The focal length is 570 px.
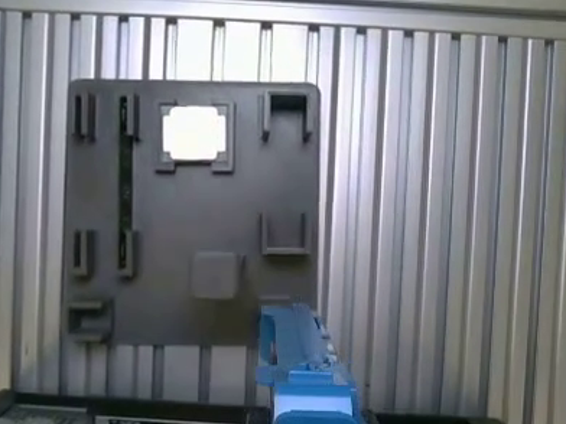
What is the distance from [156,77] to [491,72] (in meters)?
0.28

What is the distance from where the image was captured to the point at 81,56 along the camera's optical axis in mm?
469

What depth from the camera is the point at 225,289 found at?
1.082 feet

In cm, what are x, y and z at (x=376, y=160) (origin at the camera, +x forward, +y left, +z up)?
(48.0, -7.7, 4.2)

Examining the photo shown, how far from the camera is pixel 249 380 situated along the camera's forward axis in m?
0.47

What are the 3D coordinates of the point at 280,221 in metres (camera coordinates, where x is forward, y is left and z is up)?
(0.470, 0.002, -0.008)

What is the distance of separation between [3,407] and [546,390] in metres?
0.45

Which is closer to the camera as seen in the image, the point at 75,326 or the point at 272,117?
the point at 75,326

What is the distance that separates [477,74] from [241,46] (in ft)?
0.65

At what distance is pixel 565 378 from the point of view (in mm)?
477

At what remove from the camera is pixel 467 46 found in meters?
0.49

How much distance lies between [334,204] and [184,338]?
0.549 ft

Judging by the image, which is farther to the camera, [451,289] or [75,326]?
[451,289]

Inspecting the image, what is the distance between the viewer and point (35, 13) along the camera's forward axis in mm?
469

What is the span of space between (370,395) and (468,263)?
0.457 ft

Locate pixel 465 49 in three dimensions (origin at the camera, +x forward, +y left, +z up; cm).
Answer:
(48.9, -15.2, 13.5)

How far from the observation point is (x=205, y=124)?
0.46 metres

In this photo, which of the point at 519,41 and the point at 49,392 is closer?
the point at 49,392

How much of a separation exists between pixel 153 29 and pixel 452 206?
287 mm

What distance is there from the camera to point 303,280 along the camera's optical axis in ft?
1.55

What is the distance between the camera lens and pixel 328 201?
0.48 m
